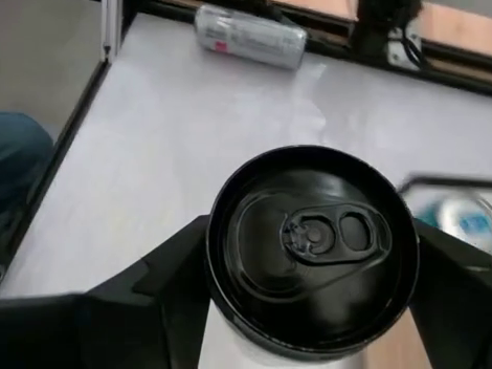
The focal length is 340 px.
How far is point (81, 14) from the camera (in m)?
1.477
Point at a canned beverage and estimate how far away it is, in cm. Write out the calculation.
Position in the image: (235, 33)
Edge pixels: (194, 23), (303, 49)
Apparent size = sqrt((303 - 194)**2 + (49 - 23)**2) = 112 px
Physical size ~ 15.3 cm
Depth = focal length * physical size / apparent size = 340 * 15.3 / 112 = 46.4 cm
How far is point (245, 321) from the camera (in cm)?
8.0
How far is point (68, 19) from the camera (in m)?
1.453
